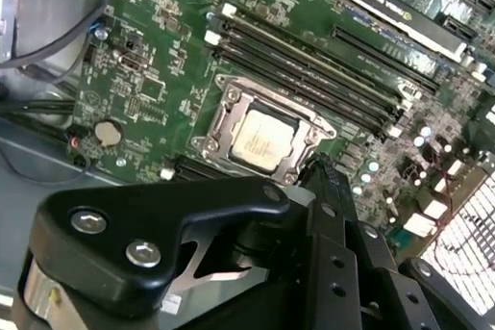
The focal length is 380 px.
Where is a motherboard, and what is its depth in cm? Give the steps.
Location: (219, 78)
Edges: (77, 104), (478, 104)
Apparent size = 478 - 77 = 401 px
Physical size ≈ 31.6 cm
Depth = focal length × physical size / apparent size = 380 × 31.6 / 401 = 29.9 cm
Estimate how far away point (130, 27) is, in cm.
26.7
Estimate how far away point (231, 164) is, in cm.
32.3
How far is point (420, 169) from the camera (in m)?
0.32
